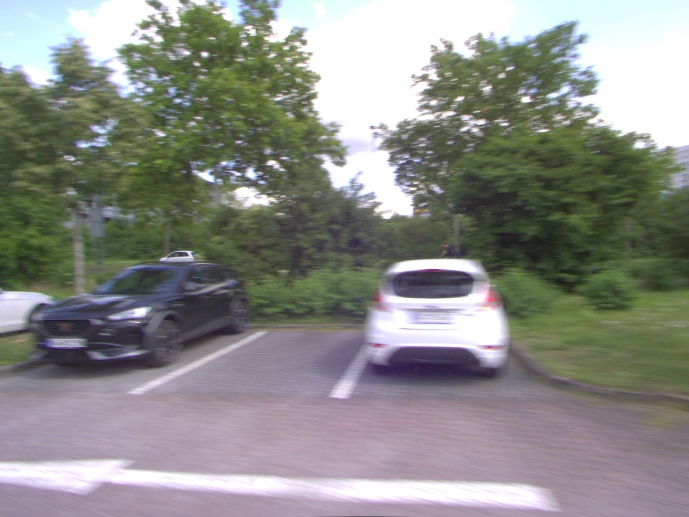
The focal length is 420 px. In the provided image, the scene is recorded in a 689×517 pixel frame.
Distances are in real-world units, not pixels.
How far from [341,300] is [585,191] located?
7493 millimetres

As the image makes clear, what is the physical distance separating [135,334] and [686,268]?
52.2ft

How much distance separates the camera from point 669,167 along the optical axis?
33.3 meters

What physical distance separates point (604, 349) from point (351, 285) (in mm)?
5481

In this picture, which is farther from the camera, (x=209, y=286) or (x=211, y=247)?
(x=211, y=247)

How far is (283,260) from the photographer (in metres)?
14.5

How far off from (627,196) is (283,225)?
11254 mm

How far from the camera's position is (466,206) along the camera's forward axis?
14.3 meters

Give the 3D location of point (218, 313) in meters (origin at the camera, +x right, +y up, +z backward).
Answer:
(-2.34, -0.98, -7.96)

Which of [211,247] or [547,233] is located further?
[211,247]

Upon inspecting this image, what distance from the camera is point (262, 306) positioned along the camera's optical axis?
10.1 m

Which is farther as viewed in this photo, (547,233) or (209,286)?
(547,233)

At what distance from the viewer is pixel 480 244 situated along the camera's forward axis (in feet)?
43.6

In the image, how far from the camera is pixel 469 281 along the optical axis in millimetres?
5081

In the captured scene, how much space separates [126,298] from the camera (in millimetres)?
6216

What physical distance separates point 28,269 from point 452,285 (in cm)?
1946

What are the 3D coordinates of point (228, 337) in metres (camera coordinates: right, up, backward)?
(-2.35, -1.54, -8.63)

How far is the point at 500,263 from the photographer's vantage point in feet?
45.3

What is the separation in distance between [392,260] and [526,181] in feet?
17.2

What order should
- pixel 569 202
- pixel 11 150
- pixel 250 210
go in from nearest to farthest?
pixel 11 150
pixel 569 202
pixel 250 210

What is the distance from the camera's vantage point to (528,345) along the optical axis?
6490 millimetres

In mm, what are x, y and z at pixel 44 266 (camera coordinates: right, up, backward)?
(-12198, -302, -17714)

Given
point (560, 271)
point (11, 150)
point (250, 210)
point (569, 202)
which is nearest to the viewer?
point (11, 150)
